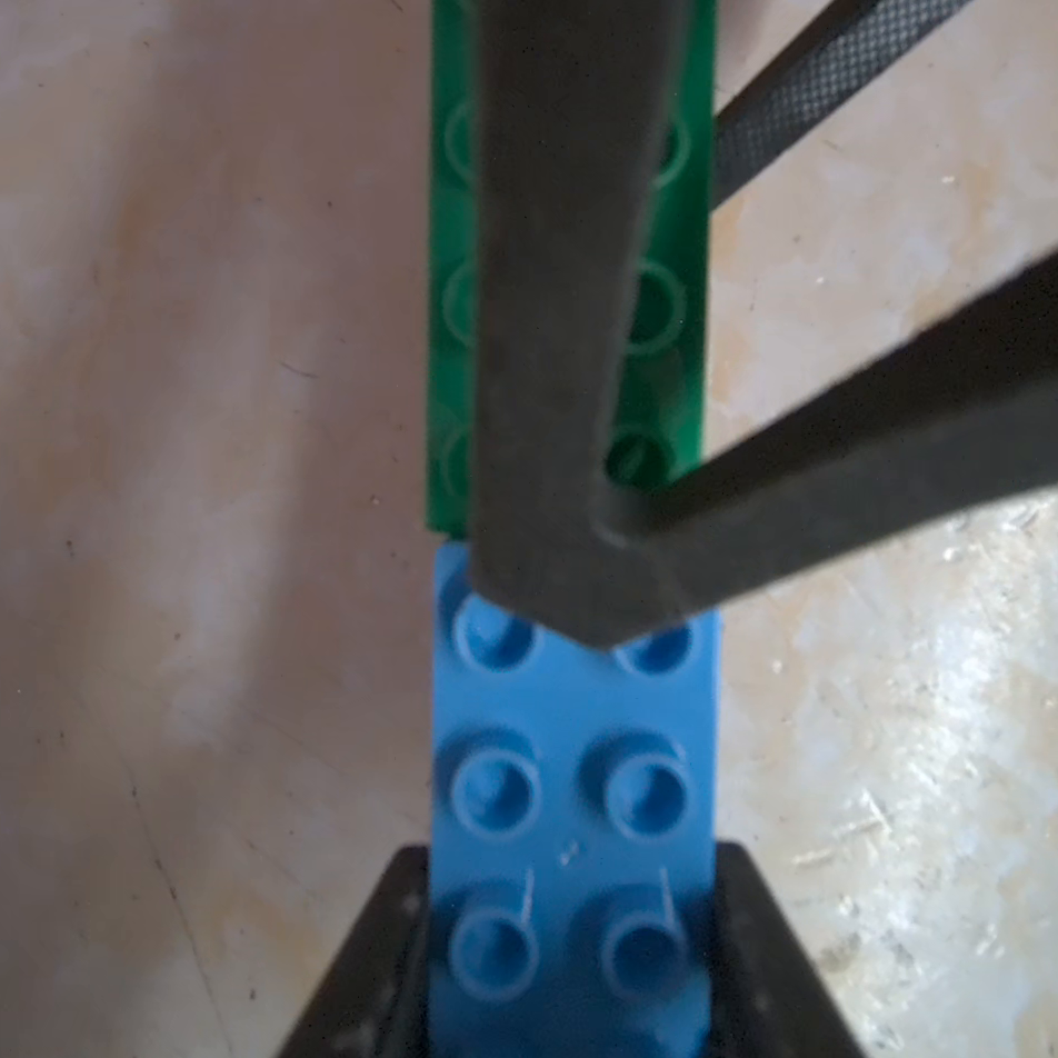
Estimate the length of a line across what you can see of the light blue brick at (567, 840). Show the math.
Real size ~ 2.8 cm
Edge pixels: (431, 839), (713, 842)
Size in the image = sqrt((713 - 431)**2 + (842 - 839)**2) = 282 px
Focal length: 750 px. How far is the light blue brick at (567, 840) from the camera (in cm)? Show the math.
Depth = focal length * real size / size in the image = 750 * 2.8 / 282 = 7.4 cm
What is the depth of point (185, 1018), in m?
0.160
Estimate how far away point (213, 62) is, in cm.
17.2
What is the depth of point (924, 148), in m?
0.166
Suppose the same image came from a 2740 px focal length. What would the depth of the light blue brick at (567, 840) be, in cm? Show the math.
Depth = focal length * real size / size in the image = 2740 * 2.8 / 282 = 27.2 cm
